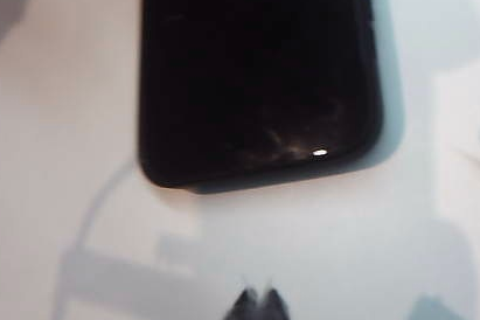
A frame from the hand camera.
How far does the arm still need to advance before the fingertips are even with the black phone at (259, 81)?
7.8 cm

